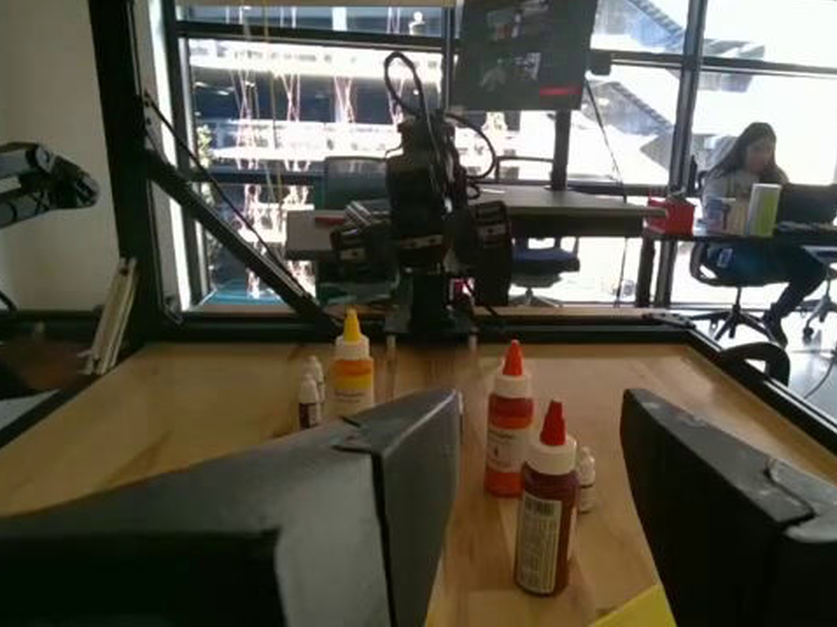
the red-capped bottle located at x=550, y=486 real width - 1.2 in
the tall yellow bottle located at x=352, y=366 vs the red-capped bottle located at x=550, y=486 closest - the red-capped bottle
